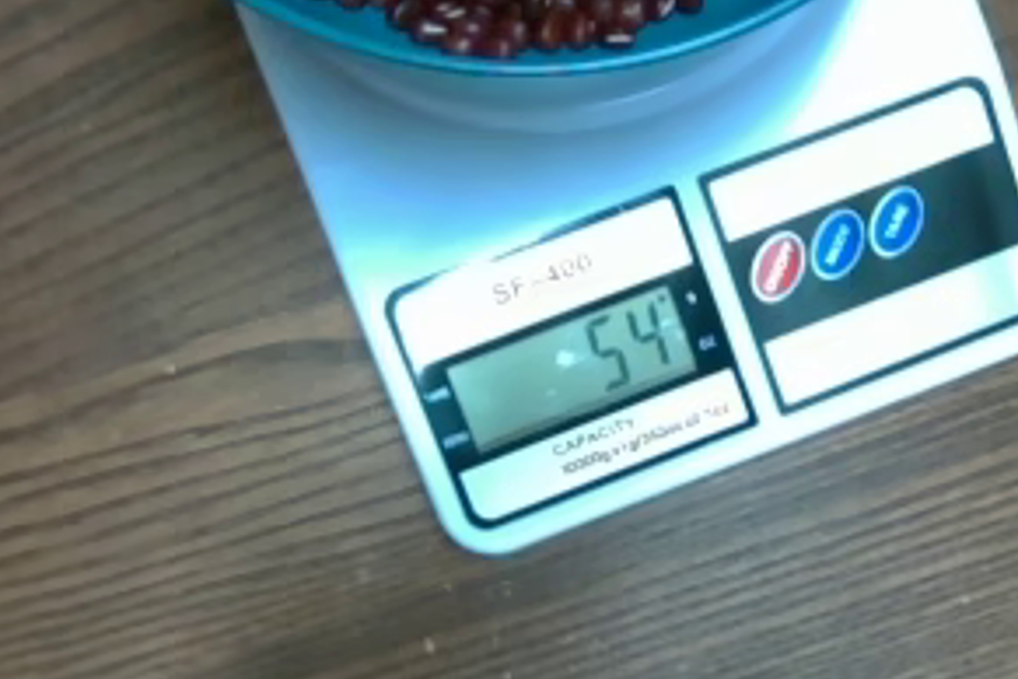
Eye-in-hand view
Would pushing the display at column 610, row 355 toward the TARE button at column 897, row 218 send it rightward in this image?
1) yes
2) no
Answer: 1) yes
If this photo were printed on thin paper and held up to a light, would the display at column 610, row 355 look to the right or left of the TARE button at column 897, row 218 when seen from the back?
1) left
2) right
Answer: 2) right
